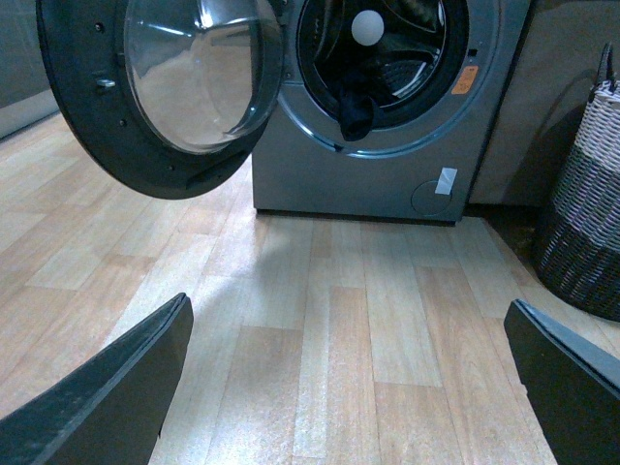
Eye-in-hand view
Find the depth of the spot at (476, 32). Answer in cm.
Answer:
82.9 centimetres from the camera.
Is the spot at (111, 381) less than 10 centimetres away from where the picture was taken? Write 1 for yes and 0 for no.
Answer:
1
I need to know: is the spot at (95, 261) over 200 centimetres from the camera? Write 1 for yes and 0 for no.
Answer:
0
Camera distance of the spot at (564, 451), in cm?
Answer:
It's about 8.2 centimetres away.
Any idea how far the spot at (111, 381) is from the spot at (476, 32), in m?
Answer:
About 0.978 metres, straight-line.
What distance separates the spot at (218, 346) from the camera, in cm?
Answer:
It's 76.0 centimetres away.
